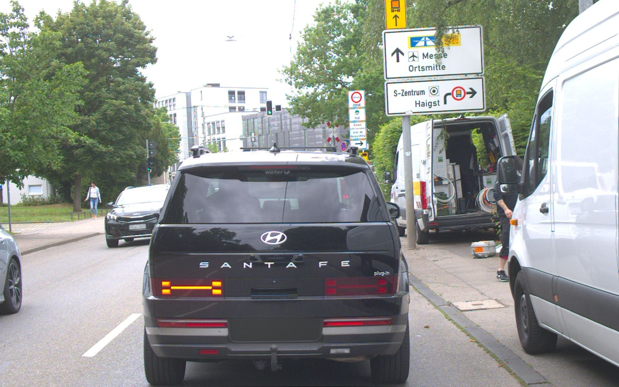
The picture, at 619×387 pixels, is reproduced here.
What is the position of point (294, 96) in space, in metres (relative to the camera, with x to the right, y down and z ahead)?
(-0.76, -5.39, 64.32)

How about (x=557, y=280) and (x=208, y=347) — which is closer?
(x=208, y=347)

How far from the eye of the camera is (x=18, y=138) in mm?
35315

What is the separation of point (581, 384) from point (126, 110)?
5079cm

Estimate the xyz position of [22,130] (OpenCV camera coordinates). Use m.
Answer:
(-8.93, -1.83, 34.65)

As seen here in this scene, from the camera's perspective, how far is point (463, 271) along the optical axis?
1725 centimetres

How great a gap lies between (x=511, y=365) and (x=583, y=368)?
63 cm

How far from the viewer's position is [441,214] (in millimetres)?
21784

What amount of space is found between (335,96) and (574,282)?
177 feet

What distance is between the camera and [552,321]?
8.37m

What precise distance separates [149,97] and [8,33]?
28.0m

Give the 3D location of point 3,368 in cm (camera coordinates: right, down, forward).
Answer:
(-246, 143, 893)

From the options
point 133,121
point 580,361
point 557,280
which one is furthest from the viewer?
point 133,121

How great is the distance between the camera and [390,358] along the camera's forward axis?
708 centimetres

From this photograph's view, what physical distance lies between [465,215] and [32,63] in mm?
17364

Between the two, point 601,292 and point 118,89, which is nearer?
point 601,292

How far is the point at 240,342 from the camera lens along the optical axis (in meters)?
6.78

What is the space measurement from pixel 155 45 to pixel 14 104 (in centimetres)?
2645

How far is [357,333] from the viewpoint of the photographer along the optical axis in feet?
23.1

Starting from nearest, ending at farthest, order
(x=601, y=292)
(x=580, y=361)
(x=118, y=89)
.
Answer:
(x=601, y=292)
(x=580, y=361)
(x=118, y=89)

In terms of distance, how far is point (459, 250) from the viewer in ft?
69.5

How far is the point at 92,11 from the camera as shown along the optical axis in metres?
59.1

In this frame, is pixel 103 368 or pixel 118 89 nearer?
pixel 103 368
